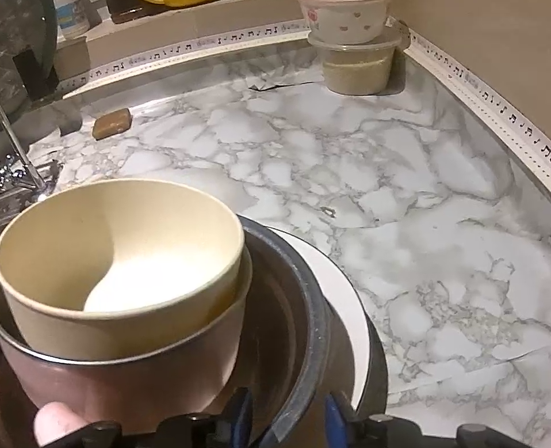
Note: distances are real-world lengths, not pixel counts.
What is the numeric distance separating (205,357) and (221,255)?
0.171ft

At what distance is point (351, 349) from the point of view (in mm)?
229

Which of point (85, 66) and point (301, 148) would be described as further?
point (85, 66)

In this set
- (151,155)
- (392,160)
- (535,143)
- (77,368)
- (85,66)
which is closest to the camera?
(77,368)

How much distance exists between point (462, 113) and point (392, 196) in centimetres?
12.3

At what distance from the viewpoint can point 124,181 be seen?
20.6cm

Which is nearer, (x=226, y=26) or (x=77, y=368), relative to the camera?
(x=77, y=368)

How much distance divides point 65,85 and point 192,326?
54.4 cm

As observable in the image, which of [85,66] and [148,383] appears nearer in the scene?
[148,383]

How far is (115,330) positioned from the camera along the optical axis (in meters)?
0.131

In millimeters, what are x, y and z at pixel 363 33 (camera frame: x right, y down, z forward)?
(97, -222, 452)

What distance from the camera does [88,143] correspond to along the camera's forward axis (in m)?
0.531

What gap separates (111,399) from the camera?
0.129 meters

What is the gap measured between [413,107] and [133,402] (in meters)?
0.454

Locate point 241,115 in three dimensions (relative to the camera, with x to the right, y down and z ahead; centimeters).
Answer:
(-4.1, -13.2, 50.7)

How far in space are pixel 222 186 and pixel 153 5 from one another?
32.4cm

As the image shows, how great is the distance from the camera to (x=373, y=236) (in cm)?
32.5

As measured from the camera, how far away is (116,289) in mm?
194

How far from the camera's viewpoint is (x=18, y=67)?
18.36 inches

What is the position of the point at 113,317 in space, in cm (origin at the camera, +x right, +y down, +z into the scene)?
(-5.3, 2.9, 12.9)

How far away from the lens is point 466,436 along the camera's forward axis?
7.6 cm

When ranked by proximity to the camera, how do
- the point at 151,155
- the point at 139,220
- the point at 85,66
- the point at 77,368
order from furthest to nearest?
the point at 85,66, the point at 151,155, the point at 139,220, the point at 77,368

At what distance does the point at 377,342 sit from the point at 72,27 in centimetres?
59.2
